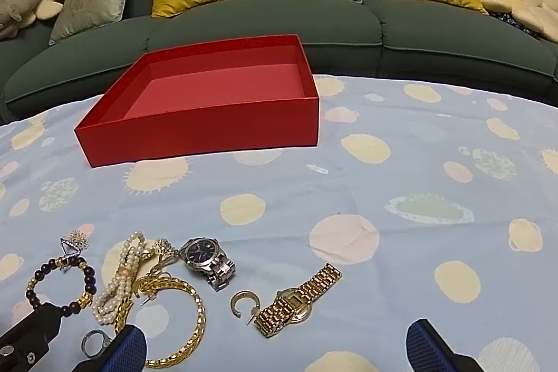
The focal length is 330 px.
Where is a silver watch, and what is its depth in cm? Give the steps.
Position in the image: (201, 255)
Opposite edges: (197, 272), (221, 248)
Size in the image = √((221 - 197)² + (272 - 248)²) = 34 px
Real size ≈ 2.1 cm
Distance = focal length × real size / size in the image = 330 × 2.1 / 34 = 20.4 cm
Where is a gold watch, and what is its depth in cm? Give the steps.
Position in the image: (292, 305)
Opposite edges: (256, 326), (341, 276)
Size in the image = √((341 - 256)² + (326 - 276)²) = 99 px
Real size ≈ 6.1 cm
Distance = focal length × real size / size in the image = 330 × 6.1 / 99 = 20.3 cm
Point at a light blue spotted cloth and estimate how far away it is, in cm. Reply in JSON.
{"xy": [482, 214], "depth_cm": 22.6}
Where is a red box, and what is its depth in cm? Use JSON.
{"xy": [248, 93], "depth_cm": 39.0}
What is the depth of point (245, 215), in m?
0.24
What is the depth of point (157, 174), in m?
0.29
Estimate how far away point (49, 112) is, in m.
0.44
